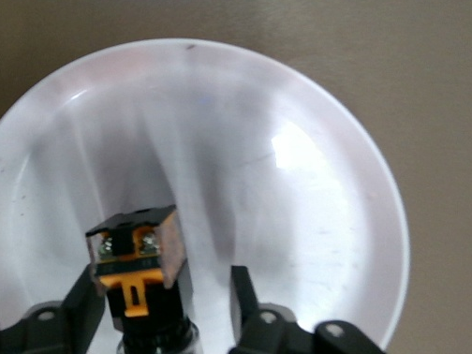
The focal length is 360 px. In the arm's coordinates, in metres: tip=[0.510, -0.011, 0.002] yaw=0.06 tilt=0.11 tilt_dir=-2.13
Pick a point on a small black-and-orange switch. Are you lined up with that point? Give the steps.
Small black-and-orange switch: pixel (140, 278)
Going straight down, the gripper lands at: (169, 285)
Offset right in the picture ≈ -0.007 m
Offset up in the picture ≈ 0.020 m
Picture right, in the arm's axes = (cos(yaw), sin(yaw)) = (cos(0.06), sin(0.06)) = (0.998, 0.060)
Picture up, in the arm's axes = (-sin(yaw), cos(yaw)) = (-0.060, 0.998)
Move = offset right * picture right + offset up * picture up = -0.007 * (0.998, 0.060) + 0.020 * (-0.060, 0.998) = (-0.008, 0.020) m
New position = tip + move = (0.510, -0.011) + (-0.008, 0.020) = (0.502, 0.009) m
Distance to move = sqrt((-0.008)^2 + 0.020^2) = 0.022 m
Lined up (within 0.02 m)? 0.022 >= 0.02, so no
